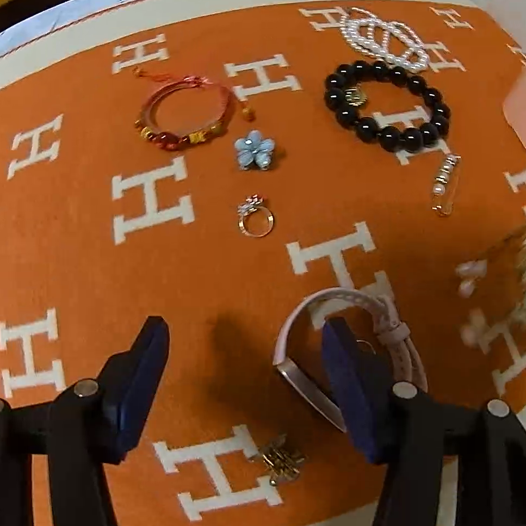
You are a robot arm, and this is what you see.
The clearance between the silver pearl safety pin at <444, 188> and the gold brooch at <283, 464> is 5.7in.
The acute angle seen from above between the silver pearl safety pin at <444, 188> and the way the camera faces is 28 deg.
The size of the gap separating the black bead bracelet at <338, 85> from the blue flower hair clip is 1.9in.
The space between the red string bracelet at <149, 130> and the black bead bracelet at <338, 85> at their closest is 2.4in.
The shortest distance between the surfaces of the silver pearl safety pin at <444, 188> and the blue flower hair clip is 3.8in.
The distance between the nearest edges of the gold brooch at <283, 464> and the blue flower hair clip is 5.3in.
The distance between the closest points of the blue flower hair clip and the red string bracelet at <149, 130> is 0.9in.
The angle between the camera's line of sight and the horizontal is 71 deg.
